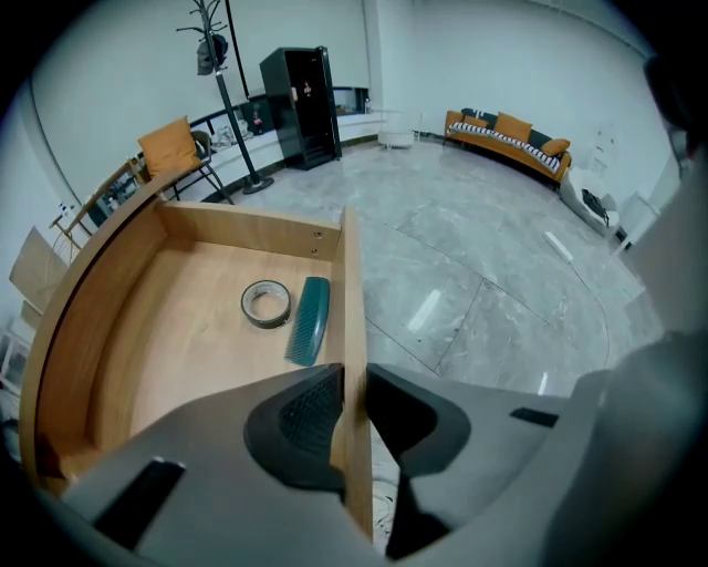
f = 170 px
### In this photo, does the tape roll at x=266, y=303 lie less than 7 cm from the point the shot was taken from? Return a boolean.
False

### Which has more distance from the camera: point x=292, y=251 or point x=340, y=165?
Point x=340, y=165.

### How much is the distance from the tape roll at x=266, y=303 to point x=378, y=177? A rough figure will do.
Approximately 122 cm.

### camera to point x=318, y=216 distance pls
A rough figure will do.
Approximately 80 cm.

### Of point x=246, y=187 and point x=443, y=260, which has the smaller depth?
Point x=443, y=260.

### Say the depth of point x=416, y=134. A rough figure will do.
Approximately 224 cm.

